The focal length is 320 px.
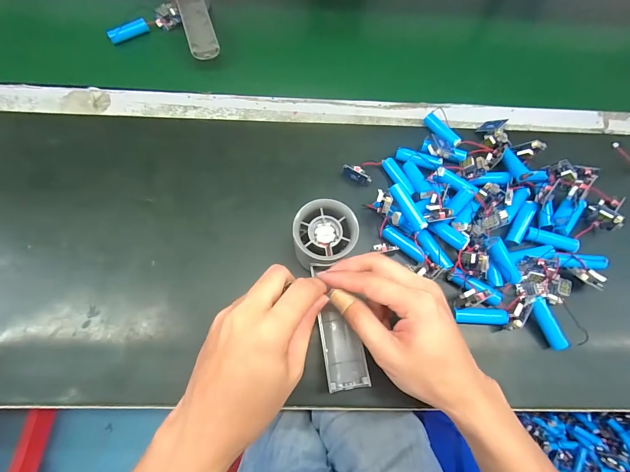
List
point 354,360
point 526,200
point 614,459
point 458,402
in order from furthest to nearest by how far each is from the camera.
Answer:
point 614,459, point 526,200, point 354,360, point 458,402

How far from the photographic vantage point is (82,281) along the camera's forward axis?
0.304m

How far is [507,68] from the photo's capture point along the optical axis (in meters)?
0.920

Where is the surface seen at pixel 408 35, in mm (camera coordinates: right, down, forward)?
(320, -689, 1096)

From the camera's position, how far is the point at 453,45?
1.027 metres

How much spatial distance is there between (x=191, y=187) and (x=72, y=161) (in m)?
0.145

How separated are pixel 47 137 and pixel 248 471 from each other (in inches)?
19.04

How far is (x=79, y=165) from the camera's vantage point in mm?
364

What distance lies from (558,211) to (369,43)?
1068 mm

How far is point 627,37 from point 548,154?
553 millimetres

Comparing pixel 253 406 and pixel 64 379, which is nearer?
pixel 253 406

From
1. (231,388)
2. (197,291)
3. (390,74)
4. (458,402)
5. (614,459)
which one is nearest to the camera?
(231,388)

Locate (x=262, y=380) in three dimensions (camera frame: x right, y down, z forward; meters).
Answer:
(-0.031, 0.087, 0.192)

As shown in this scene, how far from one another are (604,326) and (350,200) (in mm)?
298

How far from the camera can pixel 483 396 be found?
0.735ft

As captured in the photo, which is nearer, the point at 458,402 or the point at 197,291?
the point at 458,402

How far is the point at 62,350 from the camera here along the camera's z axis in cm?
28.6

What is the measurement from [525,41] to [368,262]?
1.000 meters

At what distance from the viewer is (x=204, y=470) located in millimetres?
187

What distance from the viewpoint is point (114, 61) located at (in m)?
1.580

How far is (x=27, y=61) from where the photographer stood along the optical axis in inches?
56.30

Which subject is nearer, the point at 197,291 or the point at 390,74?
the point at 197,291

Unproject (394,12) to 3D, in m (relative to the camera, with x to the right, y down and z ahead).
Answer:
(0.272, -0.762, 1.087)
